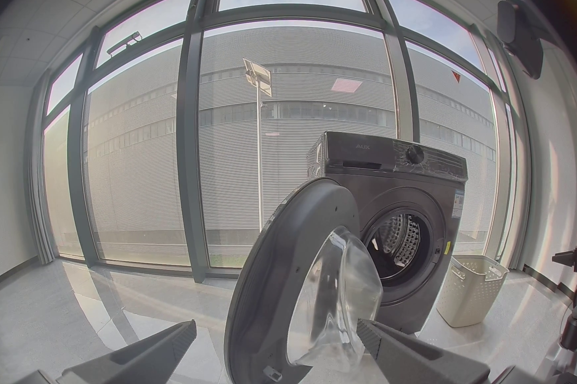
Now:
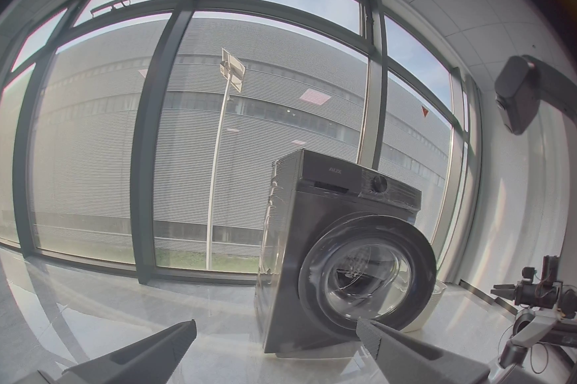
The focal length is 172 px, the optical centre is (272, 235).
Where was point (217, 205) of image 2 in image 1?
[267, 209]
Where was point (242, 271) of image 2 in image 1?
hidden
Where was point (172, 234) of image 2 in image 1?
[225, 240]
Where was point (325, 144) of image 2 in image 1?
[361, 130]
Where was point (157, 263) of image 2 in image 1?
[211, 264]
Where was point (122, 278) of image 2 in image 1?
[179, 278]
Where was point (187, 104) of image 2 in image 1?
[225, 118]
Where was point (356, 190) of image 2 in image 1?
[390, 164]
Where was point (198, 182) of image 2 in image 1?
[246, 188]
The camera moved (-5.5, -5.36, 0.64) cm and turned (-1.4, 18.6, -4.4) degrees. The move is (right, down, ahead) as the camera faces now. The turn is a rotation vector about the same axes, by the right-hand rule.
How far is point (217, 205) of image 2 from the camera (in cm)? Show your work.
In image 1: (267, 209)
Lens distortion: small
Without the rotation = (267, 209) rotated by (1.4, -18.6, 4.4) degrees = (211, 200)
Parallax in x = 211 - 217 = -6 px, too small to triangulate
Depth: about 104.9 cm
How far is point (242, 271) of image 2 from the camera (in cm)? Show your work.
In image 1: hidden, so can't triangulate
Depth: about 122.5 cm
